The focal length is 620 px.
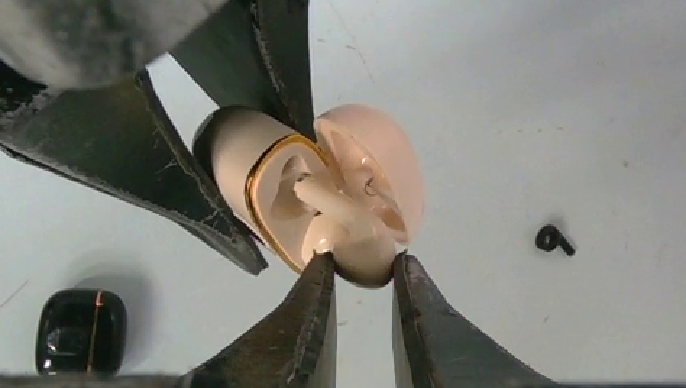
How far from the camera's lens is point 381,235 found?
0.476 ft

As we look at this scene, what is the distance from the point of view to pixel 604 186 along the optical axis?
434mm

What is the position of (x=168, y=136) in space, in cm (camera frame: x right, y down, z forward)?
(-3.4, -1.1, 12.3)

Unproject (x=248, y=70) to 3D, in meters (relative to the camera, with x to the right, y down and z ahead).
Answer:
(-0.022, -0.028, 0.145)

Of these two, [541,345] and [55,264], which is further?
[541,345]

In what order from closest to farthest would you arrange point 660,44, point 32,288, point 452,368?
point 452,368 < point 32,288 < point 660,44

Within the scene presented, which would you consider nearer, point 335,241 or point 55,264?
point 335,241

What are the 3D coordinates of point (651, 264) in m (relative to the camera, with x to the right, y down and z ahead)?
(0.221, 0.050, 0.436)

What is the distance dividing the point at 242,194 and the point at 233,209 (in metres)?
0.011

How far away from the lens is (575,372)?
41.5cm

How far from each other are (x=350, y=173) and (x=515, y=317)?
30.2 centimetres

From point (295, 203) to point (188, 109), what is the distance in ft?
0.815

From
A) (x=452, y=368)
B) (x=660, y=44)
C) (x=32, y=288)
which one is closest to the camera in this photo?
(x=452, y=368)

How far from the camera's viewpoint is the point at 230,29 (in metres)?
0.135

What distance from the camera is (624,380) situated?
422 mm

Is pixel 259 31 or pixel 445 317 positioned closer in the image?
pixel 445 317

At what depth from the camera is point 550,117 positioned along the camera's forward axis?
1.412 feet

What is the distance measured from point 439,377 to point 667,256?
0.427 m

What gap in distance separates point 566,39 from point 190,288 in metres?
0.308

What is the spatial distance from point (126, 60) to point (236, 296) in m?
0.341

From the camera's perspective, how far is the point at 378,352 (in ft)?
1.273

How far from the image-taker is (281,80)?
0.465 ft

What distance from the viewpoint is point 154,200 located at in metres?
0.130
